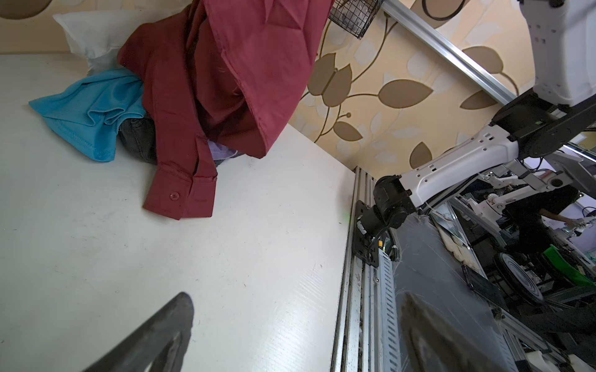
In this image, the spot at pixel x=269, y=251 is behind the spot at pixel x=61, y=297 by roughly 15.5cm.
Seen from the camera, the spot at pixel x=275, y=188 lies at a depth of 48.0cm.
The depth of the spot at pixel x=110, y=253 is 25.3cm.
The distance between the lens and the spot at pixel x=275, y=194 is 46.7cm.
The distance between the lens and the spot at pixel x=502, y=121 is 40.1cm.
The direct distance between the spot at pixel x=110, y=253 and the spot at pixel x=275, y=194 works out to 28.6cm.
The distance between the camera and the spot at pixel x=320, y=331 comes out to 32.2cm.
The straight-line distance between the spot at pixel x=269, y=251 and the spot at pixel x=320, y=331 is 14.1cm.
